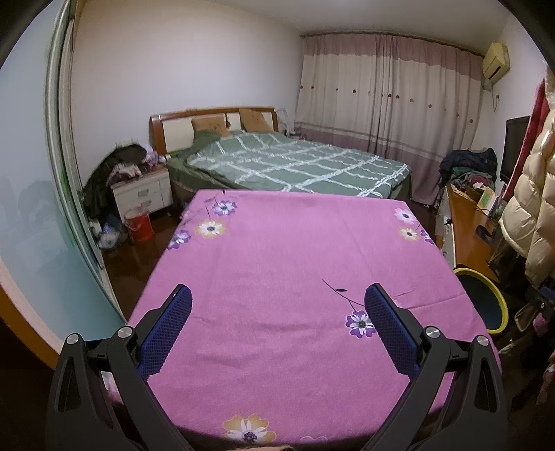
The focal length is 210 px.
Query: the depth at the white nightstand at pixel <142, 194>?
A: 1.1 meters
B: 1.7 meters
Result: B
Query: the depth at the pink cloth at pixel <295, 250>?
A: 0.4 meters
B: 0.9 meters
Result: A
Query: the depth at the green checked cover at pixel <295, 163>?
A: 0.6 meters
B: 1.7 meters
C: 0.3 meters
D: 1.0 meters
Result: B
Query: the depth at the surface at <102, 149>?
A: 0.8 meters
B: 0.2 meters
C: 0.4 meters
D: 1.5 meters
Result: D
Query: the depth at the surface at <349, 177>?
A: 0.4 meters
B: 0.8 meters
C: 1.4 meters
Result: C
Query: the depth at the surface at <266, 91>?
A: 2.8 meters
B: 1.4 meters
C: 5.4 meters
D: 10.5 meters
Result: A
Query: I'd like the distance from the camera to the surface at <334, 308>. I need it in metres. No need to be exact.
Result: 0.3 meters.
